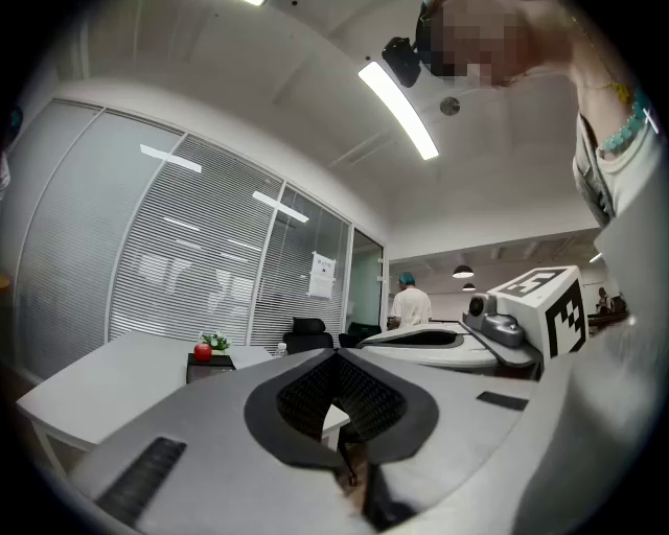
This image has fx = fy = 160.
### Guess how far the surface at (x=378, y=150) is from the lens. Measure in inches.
91 inches

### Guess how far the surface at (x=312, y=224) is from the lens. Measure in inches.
72 inches

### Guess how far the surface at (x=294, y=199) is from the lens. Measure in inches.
66 inches

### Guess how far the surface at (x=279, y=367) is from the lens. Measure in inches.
3 inches

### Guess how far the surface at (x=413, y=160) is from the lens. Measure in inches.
92 inches

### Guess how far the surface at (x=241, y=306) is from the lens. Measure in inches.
47 inches

